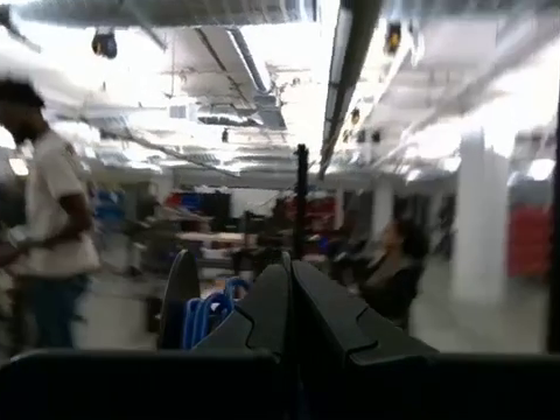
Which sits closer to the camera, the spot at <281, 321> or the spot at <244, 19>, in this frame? spot at <281, 321>
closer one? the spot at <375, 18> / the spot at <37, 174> spot at <37, 174>
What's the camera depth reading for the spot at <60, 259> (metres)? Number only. 1.68
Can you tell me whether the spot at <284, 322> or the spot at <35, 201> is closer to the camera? spot at <284, 322>
